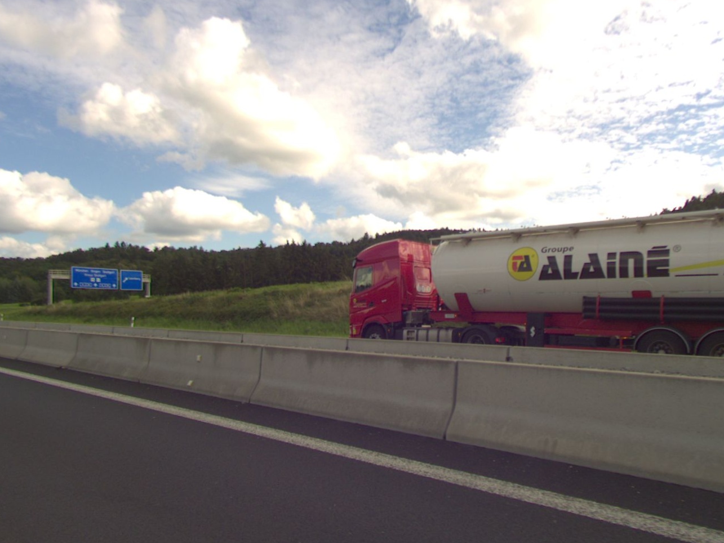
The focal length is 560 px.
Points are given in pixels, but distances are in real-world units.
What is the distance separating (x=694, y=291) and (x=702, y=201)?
1.95m

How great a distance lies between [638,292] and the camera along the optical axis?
508 inches

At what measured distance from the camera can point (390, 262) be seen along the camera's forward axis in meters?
18.0

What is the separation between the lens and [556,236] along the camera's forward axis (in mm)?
14645

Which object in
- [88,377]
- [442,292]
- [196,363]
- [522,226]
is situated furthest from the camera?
[442,292]

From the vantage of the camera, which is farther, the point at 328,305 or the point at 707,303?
the point at 328,305

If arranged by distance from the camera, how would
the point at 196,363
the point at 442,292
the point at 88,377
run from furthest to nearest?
the point at 442,292
the point at 88,377
the point at 196,363

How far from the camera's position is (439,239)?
55.7 ft

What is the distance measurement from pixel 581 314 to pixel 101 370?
37.0 ft

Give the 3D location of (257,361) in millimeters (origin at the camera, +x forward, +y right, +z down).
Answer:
(8420, -1527, 1307)

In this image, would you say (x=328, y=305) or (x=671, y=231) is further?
(x=328, y=305)

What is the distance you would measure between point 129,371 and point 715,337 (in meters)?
12.3

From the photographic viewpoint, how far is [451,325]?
54.2 feet

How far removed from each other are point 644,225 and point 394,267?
25.3 ft

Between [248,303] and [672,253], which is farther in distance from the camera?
[248,303]

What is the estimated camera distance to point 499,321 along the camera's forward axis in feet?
52.1

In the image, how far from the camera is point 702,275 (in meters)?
11.8

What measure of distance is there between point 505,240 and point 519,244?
0.59m

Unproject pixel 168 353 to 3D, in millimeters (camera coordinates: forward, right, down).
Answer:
(10277, -3421, 1428)

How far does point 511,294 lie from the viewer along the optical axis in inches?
599

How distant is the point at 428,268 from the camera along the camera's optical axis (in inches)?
677

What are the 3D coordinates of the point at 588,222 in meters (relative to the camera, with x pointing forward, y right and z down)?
(14.59, 6.04, -1.27)

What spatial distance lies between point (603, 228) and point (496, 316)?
3.84 m
